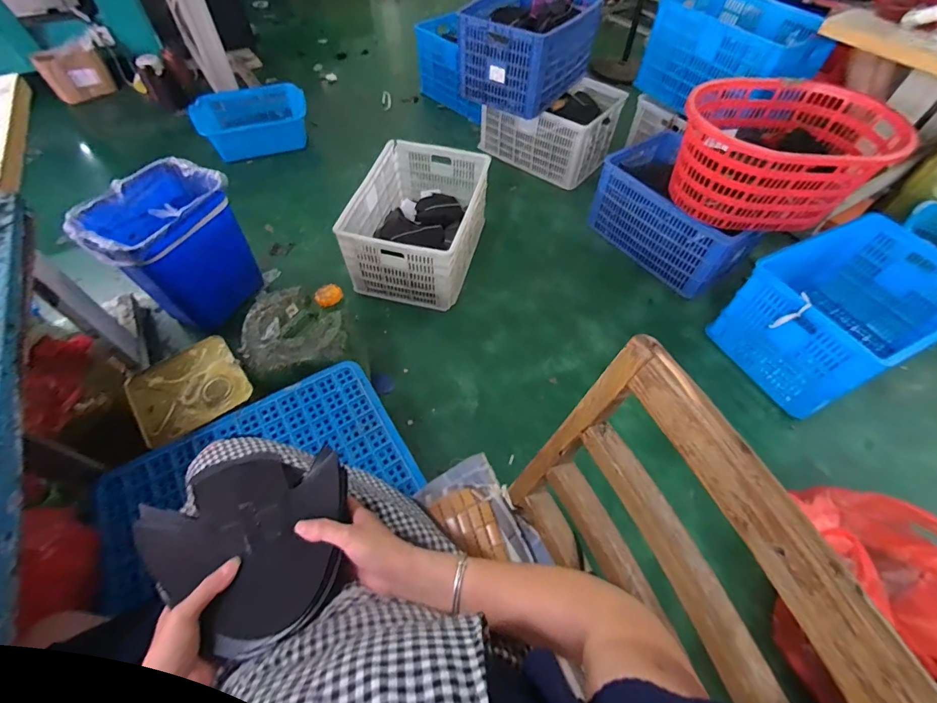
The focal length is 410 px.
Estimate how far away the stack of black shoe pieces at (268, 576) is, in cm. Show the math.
Edges: (154, 581), (347, 471)
Physical size ≈ 23.6 cm
Size in pixels = √((347 − 154)² + (581 − 471)²) = 222 px
Depth = focal length × physical size ÷ size in pixels = 410 × 23.6 ÷ 222 = 43.6 cm
